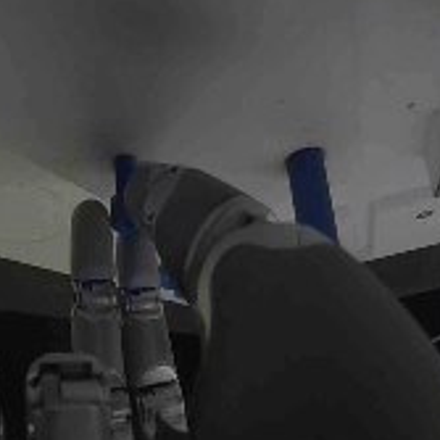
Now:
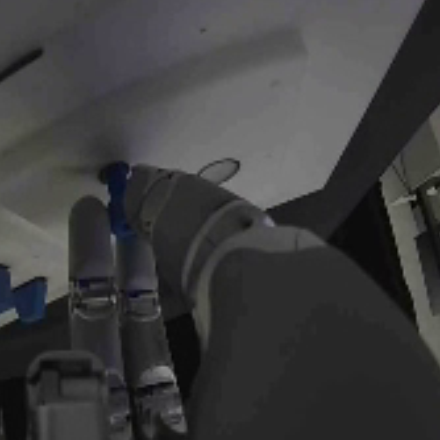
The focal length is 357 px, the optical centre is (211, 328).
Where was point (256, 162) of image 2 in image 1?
out of view
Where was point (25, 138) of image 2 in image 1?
[402, 194]
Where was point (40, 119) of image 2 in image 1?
[413, 189]
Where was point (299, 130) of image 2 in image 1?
out of view
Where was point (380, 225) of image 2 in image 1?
out of view
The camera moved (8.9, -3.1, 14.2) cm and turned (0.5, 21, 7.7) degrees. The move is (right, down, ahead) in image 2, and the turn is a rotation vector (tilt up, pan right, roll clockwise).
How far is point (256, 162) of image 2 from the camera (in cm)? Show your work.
Same point in image 1: out of view, so can't triangulate
Depth by eye ≈ 16.4 cm
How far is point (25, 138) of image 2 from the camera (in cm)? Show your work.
Same point in image 1: (402, 194)
Lens distortion: too large to triangulate
Depth by eye ≈ 9.5 cm
